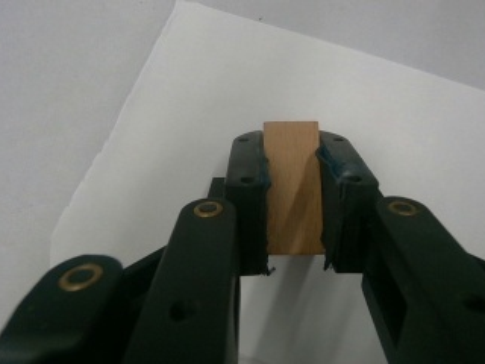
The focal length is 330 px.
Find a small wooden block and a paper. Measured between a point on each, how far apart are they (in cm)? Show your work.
Small wooden block: pixel (291, 138), depth ≈ 9.5 cm
Paper: pixel (466, 150), depth ≈ 10.8 cm
Gap across the image ≈ 5.9 cm
Depth gap = 10.8 - 9.5 = 1.3 cm
Distance = √(gap across the image² + depth gap²) = √(5.9² + 1.3²) = 6.0 cm
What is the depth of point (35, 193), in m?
0.109
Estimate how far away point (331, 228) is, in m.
0.087
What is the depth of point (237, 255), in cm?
7.2
